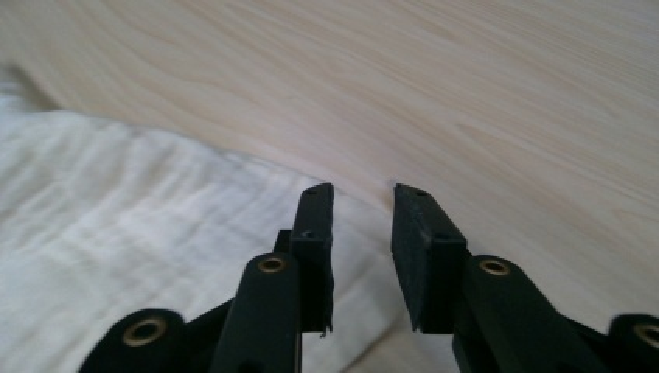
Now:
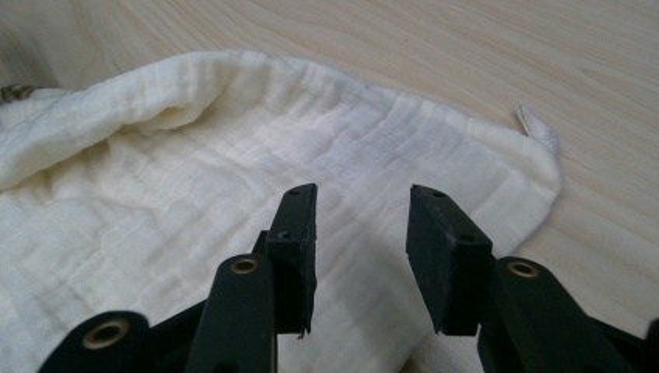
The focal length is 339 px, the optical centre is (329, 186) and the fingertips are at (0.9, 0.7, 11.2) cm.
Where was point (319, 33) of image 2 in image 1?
[202, 94]
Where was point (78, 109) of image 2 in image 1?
out of view
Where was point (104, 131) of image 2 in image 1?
out of view
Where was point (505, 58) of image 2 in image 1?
[386, 115]
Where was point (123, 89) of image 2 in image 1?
out of view
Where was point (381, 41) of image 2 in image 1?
[264, 99]
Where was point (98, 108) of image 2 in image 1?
out of view
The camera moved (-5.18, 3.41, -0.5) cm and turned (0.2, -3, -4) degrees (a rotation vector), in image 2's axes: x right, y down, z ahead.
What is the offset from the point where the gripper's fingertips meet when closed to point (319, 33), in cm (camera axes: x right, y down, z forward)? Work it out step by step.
Match in image 1: (202, 94)
Lens distortion: small
With the camera's turn undone = (202, 94) rotated by (-0.2, 3, 4) degrees = (228, 89)
Parallax in x = 228 − 319 = -91 px
Pixels from centre = 228 − 329 = -101 px
Depth = (focal length × move right − pixels from centre × move ahead) ÷ parallax = (339 × (-5.18) − (-101) × (-0.5)) ÷ (-91) = (-1756.02 − 50.5) ÷ (-91) = -1806.52 ÷ (-91) = 19.9 cm
Right of the camera = (x − centre x) × depth ÷ focal length = (319 − 329) × 19.9 ÷ 339 = -0.6 cm
Down from the camera = (y − centre y) × depth ÷ focal length = (33 − 186) × 19.9 ÷ 339 = -9.0 cm
From the fingertips = (right, down, depth) − fingertips = (-0.6, -9.0, 19.9) − (0.9, 0.7, 11.2) = (-1.5, -9.7, 8.7) cm
Between the fingers? no
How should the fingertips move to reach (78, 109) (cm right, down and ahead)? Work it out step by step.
Match in image 1: out of view, so can't triangulate
Estimated depth ≈ 15.0 cm
Right of the camera = (x − centre x) × depth ÷ focal length = (78 − 329) × 15.0 ÷ 339 = -11.1 cm
Down from the camera = (y − centre y) × depth ÷ focal length = (109 − 186) × 15.0 ÷ 339 = -3.4 cm
From the fingertips = (right, down, depth) − fingertips = (-11.1, -3.4, 15.0) − (0.9, 0.7, 11.2) = (-12.0, -4.1, 3.8) cm
Between the fingers? no
